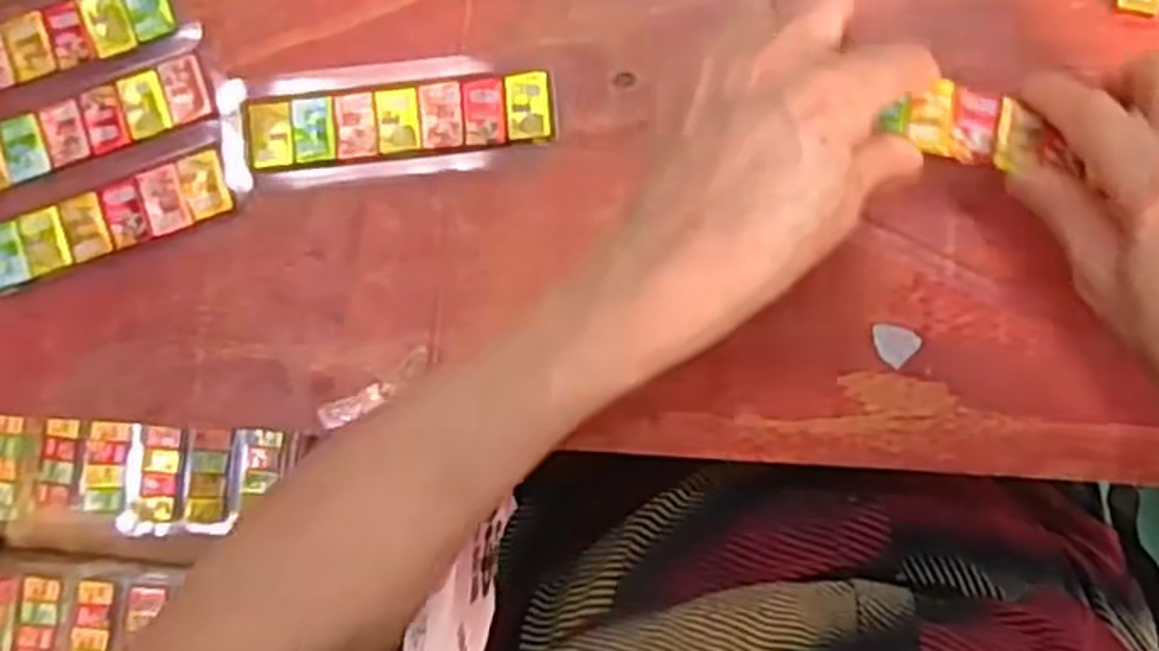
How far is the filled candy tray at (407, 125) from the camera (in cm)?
38.1
